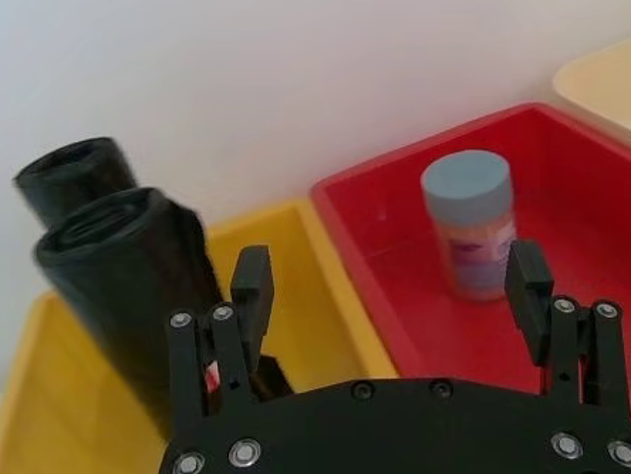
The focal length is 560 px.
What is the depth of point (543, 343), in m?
0.140
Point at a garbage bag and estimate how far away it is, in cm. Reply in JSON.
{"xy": [134, 289], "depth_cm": 19.1}
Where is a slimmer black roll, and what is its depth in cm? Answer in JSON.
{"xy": [73, 171], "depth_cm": 25.1}
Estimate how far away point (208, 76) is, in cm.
35.6
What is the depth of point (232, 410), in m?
0.121
